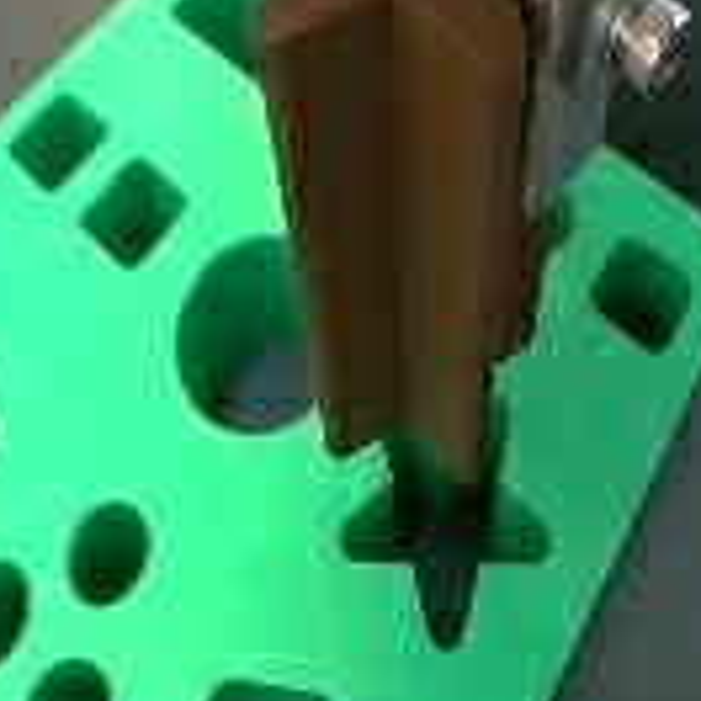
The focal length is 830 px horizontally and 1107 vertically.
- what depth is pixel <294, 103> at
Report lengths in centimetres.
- 11.6cm
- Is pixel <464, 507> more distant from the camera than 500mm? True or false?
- False
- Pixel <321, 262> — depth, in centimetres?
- 14.0cm
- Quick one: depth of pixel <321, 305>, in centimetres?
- 14.8cm
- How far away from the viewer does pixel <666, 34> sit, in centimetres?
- 10.5cm
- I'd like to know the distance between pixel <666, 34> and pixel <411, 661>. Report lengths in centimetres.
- 14.6cm
